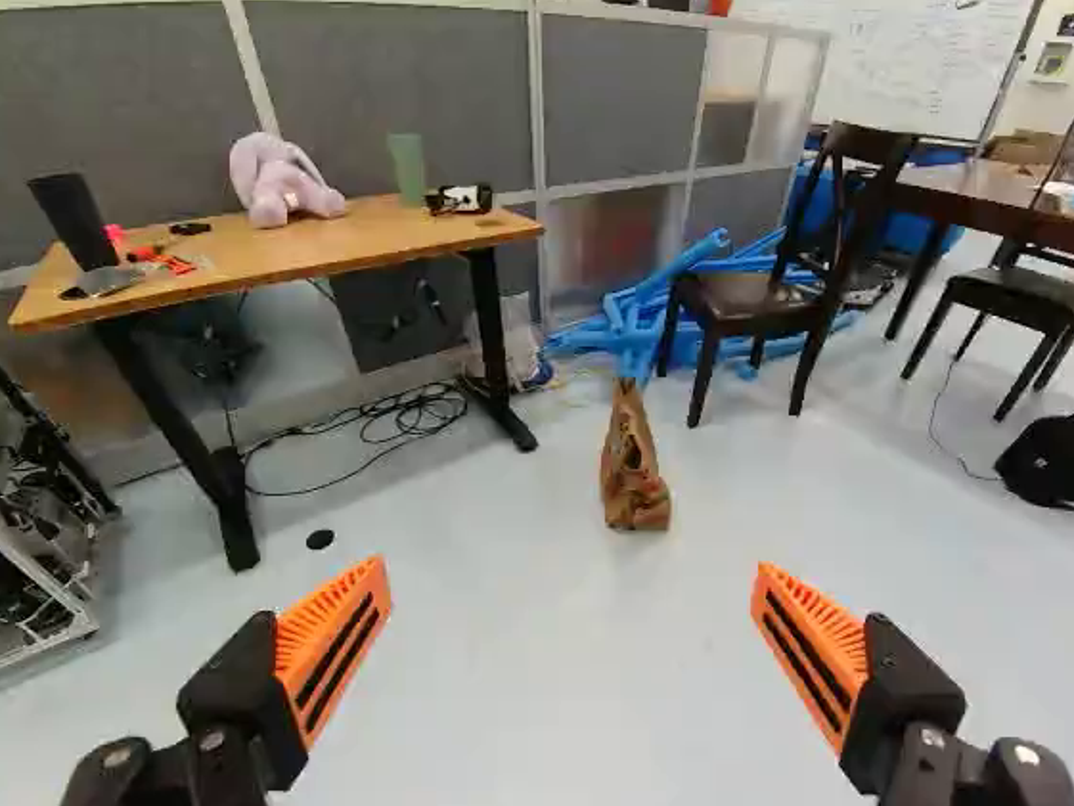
I'd like to know the width of the plush toy.
a) 37.7 centimetres
b) 22.2 centimetres
c) 13.1 centimetres
d) 64.1 centimetres
b
How far is the plush toy from where the picture was taken?
a) 224.6 centimetres
b) 57.7 centimetres
c) 113.8 centimetres
d) 443.0 centimetres
c
